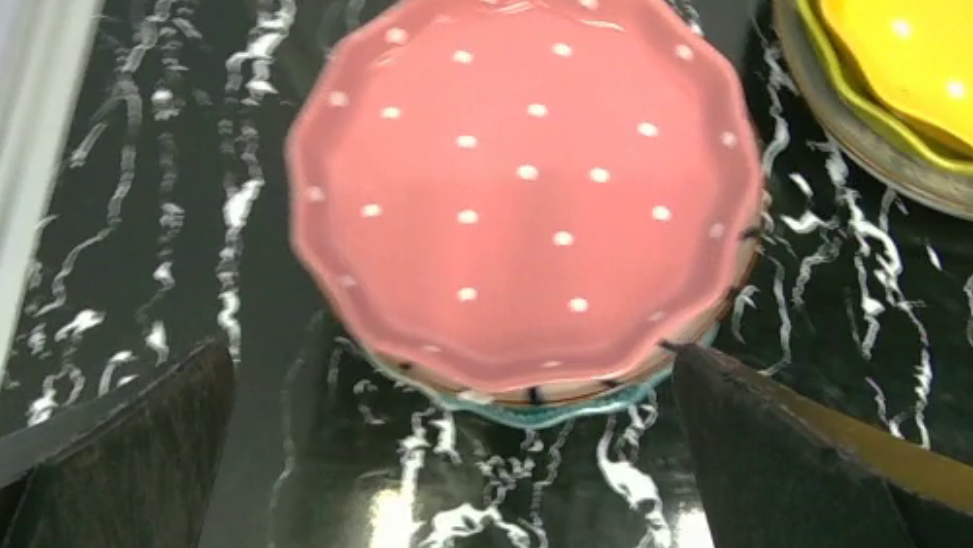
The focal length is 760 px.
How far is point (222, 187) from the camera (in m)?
0.403
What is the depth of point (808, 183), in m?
0.374
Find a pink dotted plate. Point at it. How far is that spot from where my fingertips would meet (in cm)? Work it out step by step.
Where the fingertips would meet: pixel (459, 366), depth ≈ 14.9 cm
Pink dotted plate: pixel (525, 154), depth ≈ 33.4 cm
Forward = object depth - fingertip depth = 33.4 - 14.9 = 18.5 cm
Right of the fingertips ≈ 2.7 cm
Down from the fingertips ≈ -6.9 cm
Total distance = √(forward² + right² + down²) = √(18.5² + 2.7² + (-6.9)²) = 19.9 cm
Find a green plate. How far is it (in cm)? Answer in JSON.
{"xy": [964, 187], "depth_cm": 32.6}
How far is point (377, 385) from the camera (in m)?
0.365
